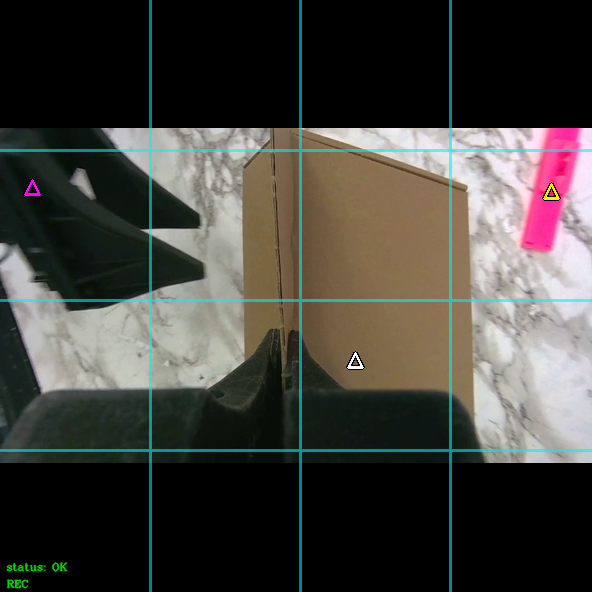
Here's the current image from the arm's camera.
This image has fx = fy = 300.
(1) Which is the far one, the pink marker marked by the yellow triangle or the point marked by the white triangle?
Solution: the pink marker marked by the yellow triangle
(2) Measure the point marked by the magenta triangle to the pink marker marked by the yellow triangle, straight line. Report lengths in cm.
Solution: around 39.5 centimeters
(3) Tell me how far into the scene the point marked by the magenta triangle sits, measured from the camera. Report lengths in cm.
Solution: around 14.1 centimeters
